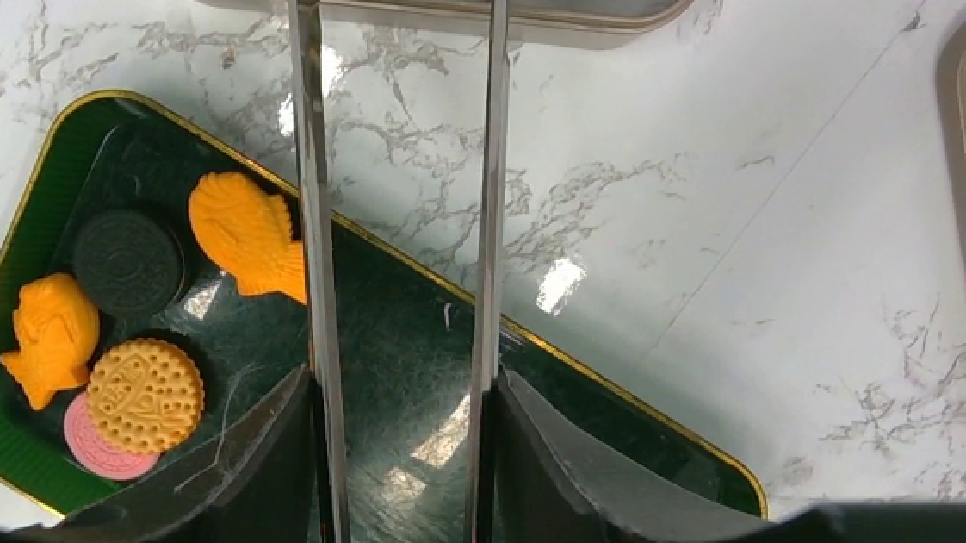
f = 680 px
how long is the thing, the orange flower cookie located at (240, 223)
Answer: approximately 4.8 cm
How wide is the yellow-orange cookie located at (145, 390) from the gripper's point of view?
Answer: approximately 4.7 cm
Please work out how wide the orange flower cookie located at (240, 223) is.
Answer: approximately 3.3 cm
Give the 3D distance separating the orange flower cookie located at (240, 223) and the dark green tray located at (117, 149).
Answer: approximately 6.4 cm
